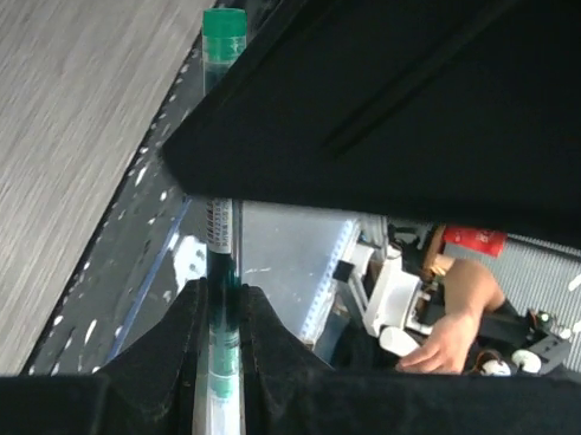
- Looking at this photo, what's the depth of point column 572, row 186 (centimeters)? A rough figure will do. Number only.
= 8
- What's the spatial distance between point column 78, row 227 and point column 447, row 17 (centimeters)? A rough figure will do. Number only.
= 21
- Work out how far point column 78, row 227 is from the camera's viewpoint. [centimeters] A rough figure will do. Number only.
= 24
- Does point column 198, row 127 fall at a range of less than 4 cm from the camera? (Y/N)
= N.
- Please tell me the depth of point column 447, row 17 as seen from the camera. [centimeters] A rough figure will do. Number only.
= 8
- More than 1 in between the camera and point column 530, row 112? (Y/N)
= Y.
